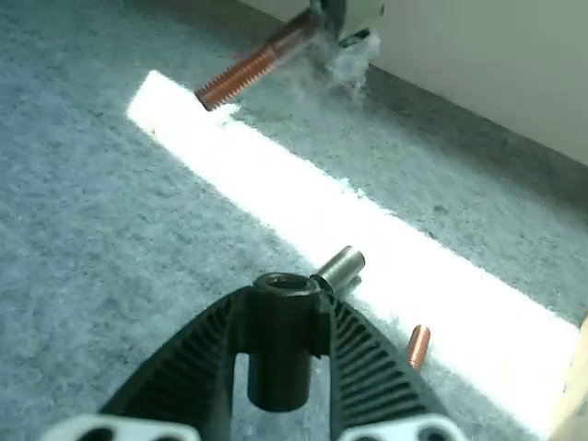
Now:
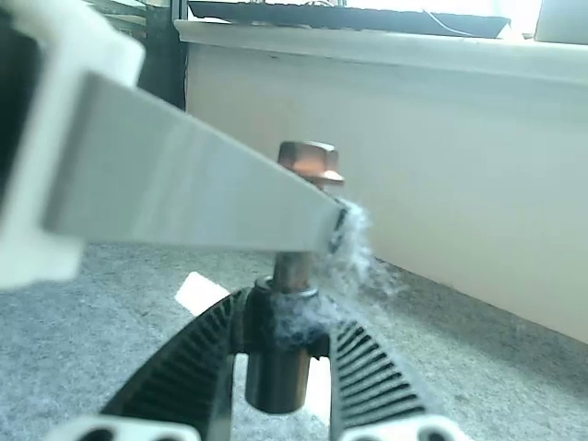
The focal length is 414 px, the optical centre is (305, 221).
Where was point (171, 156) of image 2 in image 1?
moved
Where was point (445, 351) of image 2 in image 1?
[429, 162]
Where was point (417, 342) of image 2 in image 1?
[400, 154]
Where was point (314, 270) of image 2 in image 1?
moved
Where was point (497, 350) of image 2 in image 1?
[483, 163]
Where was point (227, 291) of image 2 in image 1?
[194, 93]
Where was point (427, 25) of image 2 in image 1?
out of view
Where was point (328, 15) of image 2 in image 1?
out of view
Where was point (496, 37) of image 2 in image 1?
out of view
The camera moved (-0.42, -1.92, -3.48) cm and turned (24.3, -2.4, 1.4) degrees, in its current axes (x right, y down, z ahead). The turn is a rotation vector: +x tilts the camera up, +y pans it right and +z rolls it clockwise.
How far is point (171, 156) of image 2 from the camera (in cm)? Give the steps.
Match in image 1: it moved, so can't triangulate
Estimated depth ≈ 6.0 cm
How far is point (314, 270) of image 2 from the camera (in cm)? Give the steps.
Match in image 1: it moved, so can't triangulate
Estimated depth ≈ 11.2 cm
